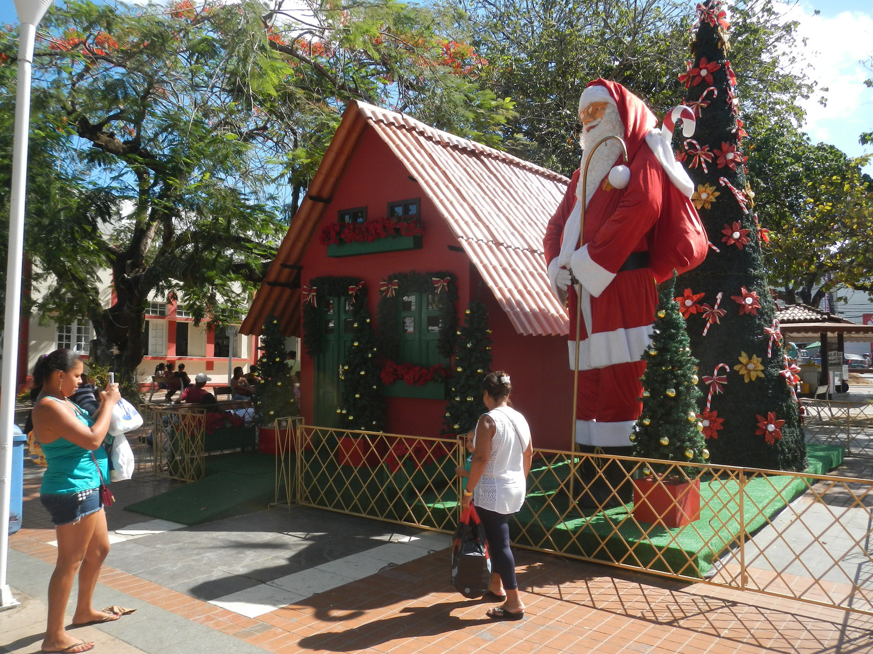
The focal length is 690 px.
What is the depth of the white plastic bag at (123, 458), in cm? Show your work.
Endpoints: (122, 434), (122, 480)
Physical span: about 35.1 cm
Apparent span = 480 - 434 = 46 px
Distance from the camera = focal length * physical span / apparent span = 690 * 35.1 / 46 = 526.5 cm
